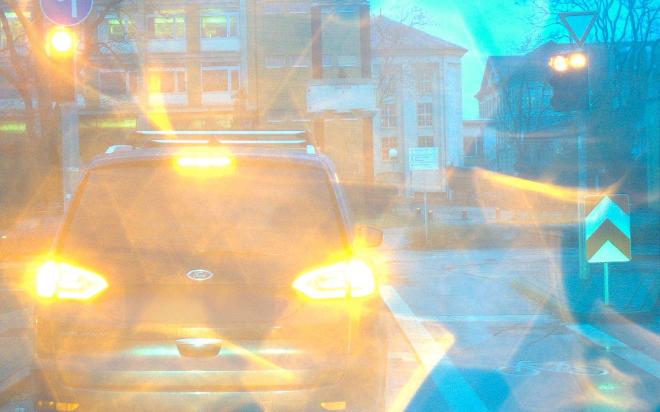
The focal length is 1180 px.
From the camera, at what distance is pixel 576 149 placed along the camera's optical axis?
13.3 metres

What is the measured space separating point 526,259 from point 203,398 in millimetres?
8323

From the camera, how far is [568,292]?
13276mm

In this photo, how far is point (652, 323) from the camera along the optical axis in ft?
42.8

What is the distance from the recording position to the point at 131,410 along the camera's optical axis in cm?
546

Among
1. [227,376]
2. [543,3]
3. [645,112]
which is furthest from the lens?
[543,3]

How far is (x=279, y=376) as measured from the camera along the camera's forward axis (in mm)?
5533

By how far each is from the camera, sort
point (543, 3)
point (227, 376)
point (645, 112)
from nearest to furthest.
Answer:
point (227, 376), point (645, 112), point (543, 3)

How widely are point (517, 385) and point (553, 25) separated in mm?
4044

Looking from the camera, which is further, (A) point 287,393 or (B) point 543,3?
(B) point 543,3

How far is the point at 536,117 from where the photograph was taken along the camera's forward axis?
13.3 meters

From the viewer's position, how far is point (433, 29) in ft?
54.1

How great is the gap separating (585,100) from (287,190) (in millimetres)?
8340

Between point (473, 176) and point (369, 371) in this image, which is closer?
point (369, 371)

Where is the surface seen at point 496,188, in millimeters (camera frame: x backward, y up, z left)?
(-13453, 151, -1931)

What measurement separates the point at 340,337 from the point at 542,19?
11611 mm

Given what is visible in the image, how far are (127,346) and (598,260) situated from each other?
8566mm

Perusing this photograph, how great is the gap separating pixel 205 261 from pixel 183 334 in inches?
14.0

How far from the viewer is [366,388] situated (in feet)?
18.2

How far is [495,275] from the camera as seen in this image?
1347 centimetres

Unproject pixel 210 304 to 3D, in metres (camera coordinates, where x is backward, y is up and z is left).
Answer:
(-5.53, -0.48, 0.55)

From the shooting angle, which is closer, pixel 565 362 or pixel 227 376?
pixel 227 376

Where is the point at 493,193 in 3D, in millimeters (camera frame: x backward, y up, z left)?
(-13401, 101, -1888)
